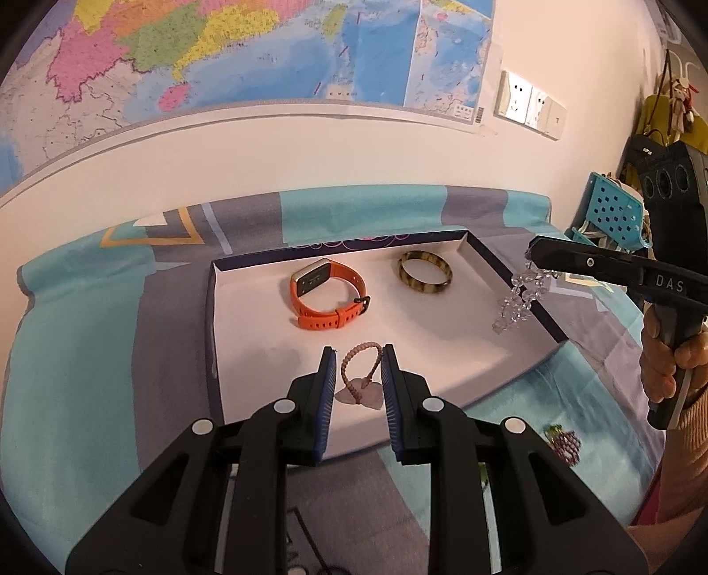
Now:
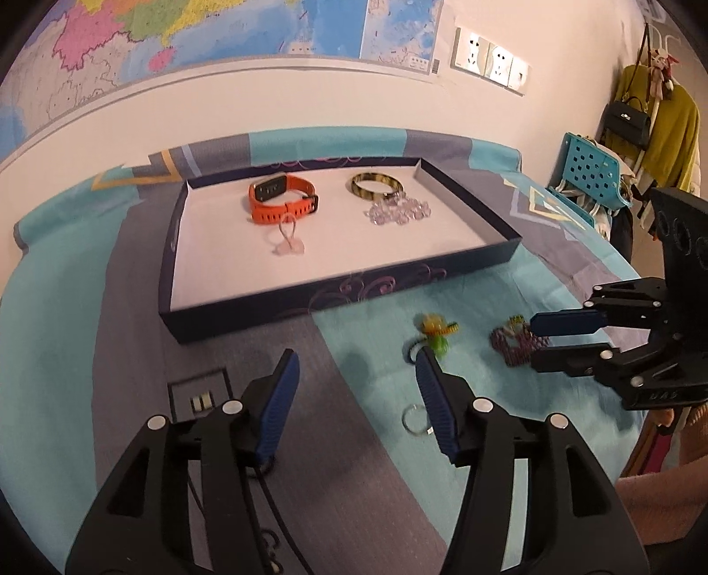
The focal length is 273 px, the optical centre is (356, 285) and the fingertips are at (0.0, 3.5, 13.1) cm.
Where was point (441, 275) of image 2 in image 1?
[494, 390]
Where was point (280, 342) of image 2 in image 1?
[349, 481]
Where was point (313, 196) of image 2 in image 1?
[365, 297]
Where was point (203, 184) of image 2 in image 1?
[233, 266]
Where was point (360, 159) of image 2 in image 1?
[408, 236]
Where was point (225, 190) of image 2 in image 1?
[258, 272]
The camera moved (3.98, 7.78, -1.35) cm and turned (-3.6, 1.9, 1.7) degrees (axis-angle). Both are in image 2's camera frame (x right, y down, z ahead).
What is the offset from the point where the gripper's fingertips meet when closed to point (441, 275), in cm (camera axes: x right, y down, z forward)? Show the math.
Same point in image 1: (494, 390)
Lens distortion: too large to triangulate
Estimated depth ≈ 20.4 cm
Right of the camera ≈ 6.6 cm
Down from the camera ≈ -0.7 cm
Offset = (right, down, depth) - fingertips = (6.6, -0.7, 20.4) - (0.0, 3.5, 13.1) = (6.6, -4.2, 7.3) cm
Is that point where the fingertips would close? no
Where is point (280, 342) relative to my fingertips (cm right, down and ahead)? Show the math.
Same point in image 1: (349, 481)
Lens distortion: too large to triangulate
Estimated depth ≈ 15.7 cm
Right of the camera ≈ -4.5 cm
Down from the camera ≈ 3.5 cm
Offset = (right, down, depth) - fingertips = (-4.5, 3.5, 15.7) - (0.0, 3.5, 13.1) = (-4.5, 0.0, 2.6) cm
Is that point where the fingertips would close? no
